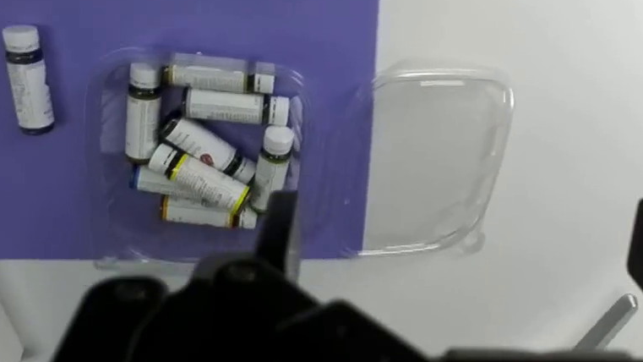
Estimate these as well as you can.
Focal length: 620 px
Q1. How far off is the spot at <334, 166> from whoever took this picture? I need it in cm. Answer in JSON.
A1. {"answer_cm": 52.7}

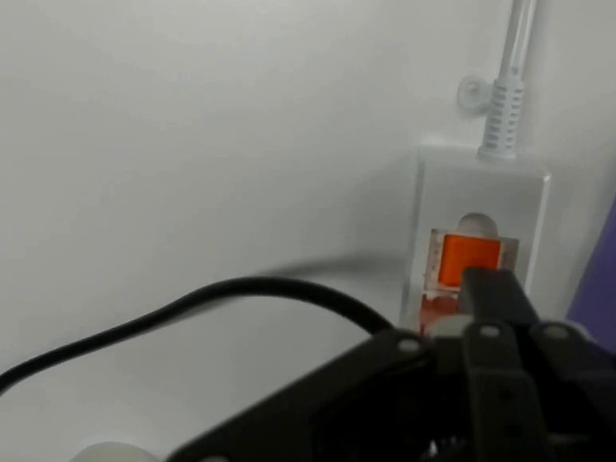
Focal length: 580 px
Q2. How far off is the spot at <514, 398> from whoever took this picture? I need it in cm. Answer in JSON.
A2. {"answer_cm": 9.2}

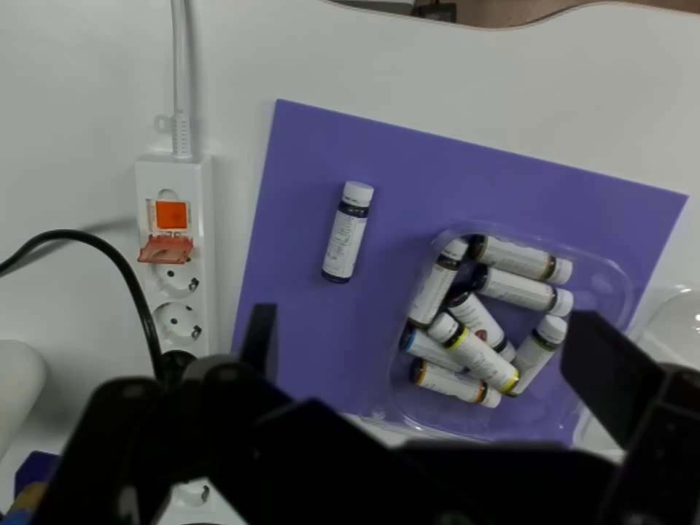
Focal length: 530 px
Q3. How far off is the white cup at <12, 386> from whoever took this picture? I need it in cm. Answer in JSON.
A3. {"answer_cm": 41.5}

